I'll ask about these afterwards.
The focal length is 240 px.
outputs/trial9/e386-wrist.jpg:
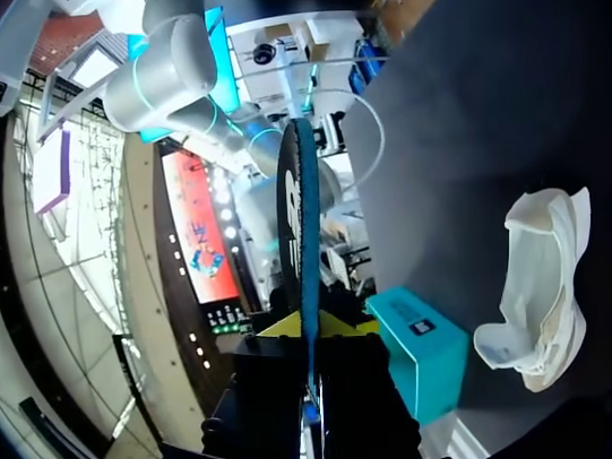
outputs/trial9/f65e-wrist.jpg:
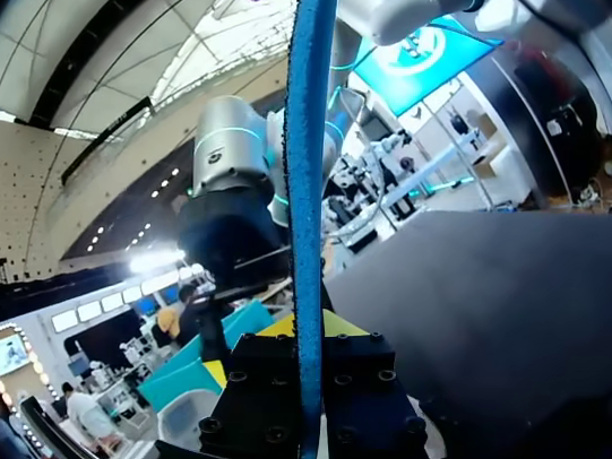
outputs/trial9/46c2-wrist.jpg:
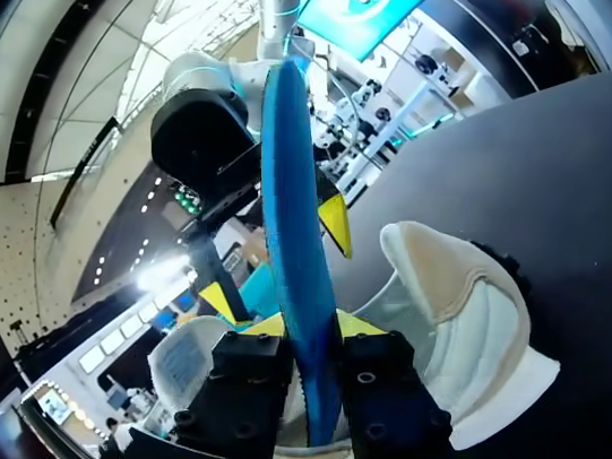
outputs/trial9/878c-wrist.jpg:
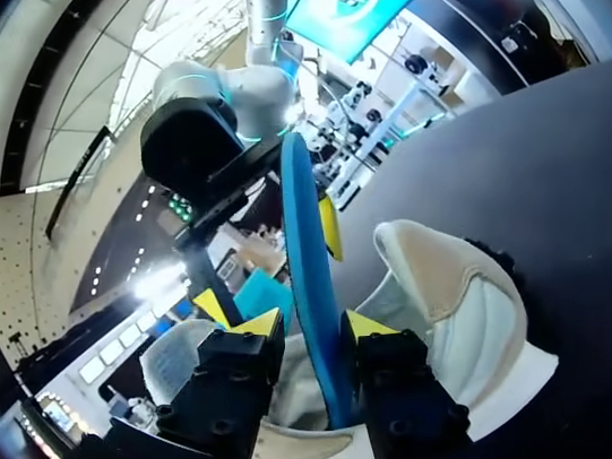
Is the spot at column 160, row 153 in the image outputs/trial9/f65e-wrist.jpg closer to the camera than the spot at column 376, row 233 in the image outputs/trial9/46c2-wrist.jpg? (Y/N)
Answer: N
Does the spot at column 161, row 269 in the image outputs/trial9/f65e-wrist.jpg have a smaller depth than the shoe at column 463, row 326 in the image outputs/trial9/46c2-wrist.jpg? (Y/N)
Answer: N
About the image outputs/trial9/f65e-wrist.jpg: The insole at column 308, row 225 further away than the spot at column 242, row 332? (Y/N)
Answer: N
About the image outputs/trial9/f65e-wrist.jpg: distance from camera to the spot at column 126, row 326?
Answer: 427.9 cm
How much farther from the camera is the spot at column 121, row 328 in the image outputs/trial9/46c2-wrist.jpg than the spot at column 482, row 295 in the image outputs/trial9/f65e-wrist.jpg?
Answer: 409.3 cm
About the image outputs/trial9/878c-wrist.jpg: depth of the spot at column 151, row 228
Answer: 541.5 cm
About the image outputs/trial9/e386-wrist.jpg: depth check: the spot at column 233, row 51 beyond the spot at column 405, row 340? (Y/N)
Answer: Y
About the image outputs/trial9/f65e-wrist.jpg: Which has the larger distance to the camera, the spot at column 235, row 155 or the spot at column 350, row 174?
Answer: the spot at column 350, row 174
